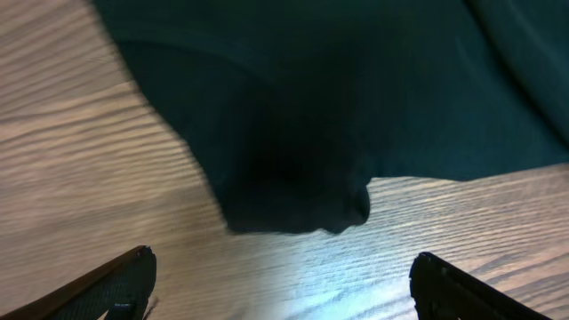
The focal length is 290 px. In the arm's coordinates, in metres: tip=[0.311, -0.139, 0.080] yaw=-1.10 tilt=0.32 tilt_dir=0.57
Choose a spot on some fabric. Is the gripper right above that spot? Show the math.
Fabric: pixel (321, 94)
Where the gripper would land: (288, 196)
Offset right in the picture ≈ 0.018 m
Offset up in the picture ≈ 0.062 m
Picture right, in the arm's axes = (cos(yaw), sin(yaw)) = (cos(-1.10), sin(-1.10)) = (0.454, -0.891)
Picture up, in the arm's axes = (-sin(yaw), cos(yaw)) = (0.891, 0.454)
Move = offset right · picture right + offset up · picture up = 0.018 · (0.454, -0.891) + 0.062 · (0.891, 0.454) = (0.063, 0.012) m
New position = tip + move = (0.311, -0.139) + (0.063, 0.012) = (0.374, -0.127) m
Distance to move = √(0.063² + 0.012²) = 0.064 m
Lined up (within 0.02 m)? 0.064 ≥ 0.02, so no
